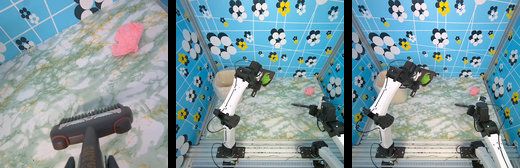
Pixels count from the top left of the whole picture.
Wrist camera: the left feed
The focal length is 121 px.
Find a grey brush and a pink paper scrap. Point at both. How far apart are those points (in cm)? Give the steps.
Grey brush: at (92, 124), depth ~ 16.4 cm
Pink paper scrap: at (127, 39), depth ~ 36.6 cm
Offset across the image ~ 22.1 cm
Depth offset = 36.6 - 16.4 = 20.2 cm
Straight-line distance = sqrt(offset across the image**2 + depth offset**2) = sqrt(22.1**2 + 20.2**2) = 29.9 cm
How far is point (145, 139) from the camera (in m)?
0.27
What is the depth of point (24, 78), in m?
0.50
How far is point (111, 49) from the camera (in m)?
0.40
